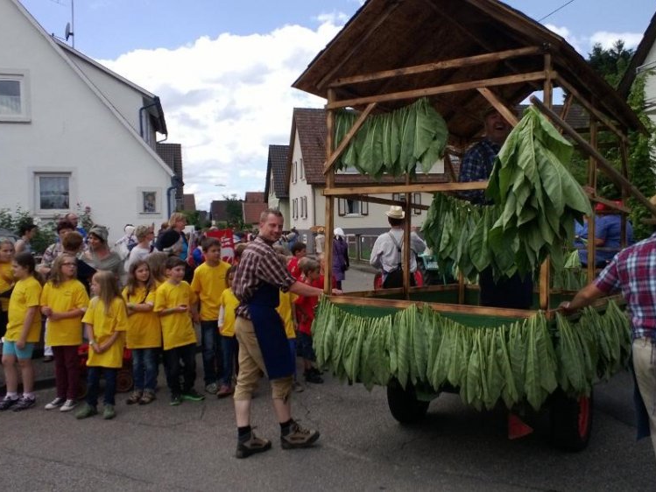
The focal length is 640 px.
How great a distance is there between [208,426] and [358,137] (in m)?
2.84

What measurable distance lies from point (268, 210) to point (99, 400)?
302cm

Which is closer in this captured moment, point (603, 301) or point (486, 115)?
point (603, 301)

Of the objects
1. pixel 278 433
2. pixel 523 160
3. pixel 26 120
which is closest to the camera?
pixel 523 160

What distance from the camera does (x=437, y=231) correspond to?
5.07 meters

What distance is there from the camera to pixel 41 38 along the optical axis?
57.1 feet

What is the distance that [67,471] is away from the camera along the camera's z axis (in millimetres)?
4634

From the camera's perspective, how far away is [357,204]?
3566 cm

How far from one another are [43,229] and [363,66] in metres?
13.5

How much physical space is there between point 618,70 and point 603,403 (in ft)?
88.0

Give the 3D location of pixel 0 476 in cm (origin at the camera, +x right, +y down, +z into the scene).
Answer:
(-230, 162, 456)

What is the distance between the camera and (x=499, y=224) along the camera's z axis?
3561mm

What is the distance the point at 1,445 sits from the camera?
5257mm

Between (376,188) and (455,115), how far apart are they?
1.79 meters

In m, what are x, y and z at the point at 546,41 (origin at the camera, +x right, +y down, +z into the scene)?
(1.39, -1.30, 4.04)

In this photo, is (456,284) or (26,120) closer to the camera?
(456,284)

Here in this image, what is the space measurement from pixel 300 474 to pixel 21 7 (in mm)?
17039

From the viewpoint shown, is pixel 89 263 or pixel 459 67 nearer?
pixel 459 67

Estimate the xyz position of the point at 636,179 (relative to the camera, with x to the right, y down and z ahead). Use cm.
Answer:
(619, -135, 1272)

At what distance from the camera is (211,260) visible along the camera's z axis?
6925 millimetres

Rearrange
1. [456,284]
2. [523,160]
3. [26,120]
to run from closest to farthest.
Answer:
1. [523,160]
2. [456,284]
3. [26,120]

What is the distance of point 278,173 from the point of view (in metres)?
51.0

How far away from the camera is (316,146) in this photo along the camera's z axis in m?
36.1
